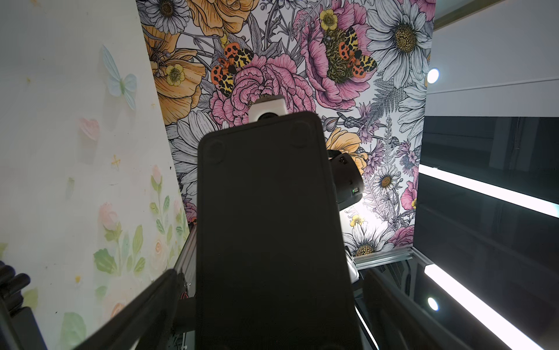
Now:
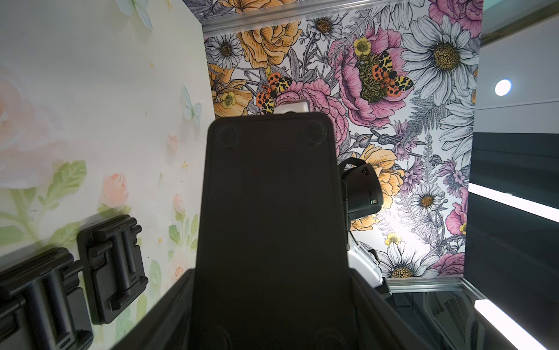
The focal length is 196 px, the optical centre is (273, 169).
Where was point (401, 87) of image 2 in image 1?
[365, 68]
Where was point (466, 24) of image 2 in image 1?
[423, 6]
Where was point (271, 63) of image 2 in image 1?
[228, 30]
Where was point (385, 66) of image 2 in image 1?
[351, 44]
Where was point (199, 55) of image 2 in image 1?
[127, 9]
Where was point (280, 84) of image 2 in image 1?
[240, 57]
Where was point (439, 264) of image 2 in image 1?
[394, 238]
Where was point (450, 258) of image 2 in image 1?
[403, 231]
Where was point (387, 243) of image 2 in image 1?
[352, 224]
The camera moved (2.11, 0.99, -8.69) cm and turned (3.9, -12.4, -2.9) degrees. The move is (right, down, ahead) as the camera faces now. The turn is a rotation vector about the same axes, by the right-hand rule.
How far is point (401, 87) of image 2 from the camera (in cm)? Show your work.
Match in image 1: (365, 68)
Lens distortion: small, but non-square pixels can throw off triangulation
Depth ≈ 71.6 cm
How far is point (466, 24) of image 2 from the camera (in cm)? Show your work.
Match in image 1: (423, 6)
Lens distortion: small, but non-square pixels can throw off triangulation
Depth ≈ 66.9 cm
